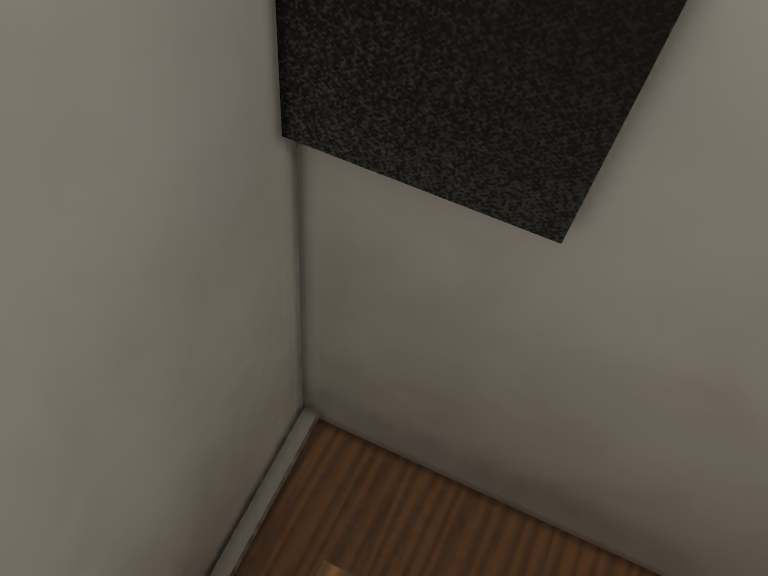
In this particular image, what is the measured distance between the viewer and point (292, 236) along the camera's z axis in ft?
4.400

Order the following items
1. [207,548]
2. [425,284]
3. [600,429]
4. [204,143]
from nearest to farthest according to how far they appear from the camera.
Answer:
[204,143] < [425,284] < [600,429] < [207,548]

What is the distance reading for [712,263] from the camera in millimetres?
978

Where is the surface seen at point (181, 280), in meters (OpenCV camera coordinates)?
(-0.302, -0.011, 0.947)

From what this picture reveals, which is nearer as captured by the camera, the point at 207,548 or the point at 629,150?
the point at 629,150

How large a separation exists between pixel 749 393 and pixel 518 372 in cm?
45.1

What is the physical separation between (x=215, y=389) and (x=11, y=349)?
62.9 cm

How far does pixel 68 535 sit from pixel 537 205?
2.782ft

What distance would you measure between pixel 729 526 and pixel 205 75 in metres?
1.561

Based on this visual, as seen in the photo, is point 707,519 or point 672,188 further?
point 707,519

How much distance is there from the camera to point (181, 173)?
0.830 meters

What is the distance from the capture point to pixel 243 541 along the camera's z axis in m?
1.830

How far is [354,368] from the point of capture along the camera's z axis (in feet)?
5.721

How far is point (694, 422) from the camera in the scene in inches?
51.11

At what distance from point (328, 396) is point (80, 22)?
1506 mm

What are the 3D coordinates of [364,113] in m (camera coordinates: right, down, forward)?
(-0.030, -0.267, 0.972)

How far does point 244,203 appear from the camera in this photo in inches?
41.35

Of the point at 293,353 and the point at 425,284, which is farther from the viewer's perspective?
the point at 293,353

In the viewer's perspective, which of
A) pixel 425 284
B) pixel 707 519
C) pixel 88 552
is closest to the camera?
pixel 88 552

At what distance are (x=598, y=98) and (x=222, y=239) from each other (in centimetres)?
59.8

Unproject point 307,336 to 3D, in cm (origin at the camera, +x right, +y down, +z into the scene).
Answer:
(-20.6, 13.1, 171.6)

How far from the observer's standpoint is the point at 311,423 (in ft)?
6.734

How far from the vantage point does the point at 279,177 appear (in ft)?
3.766
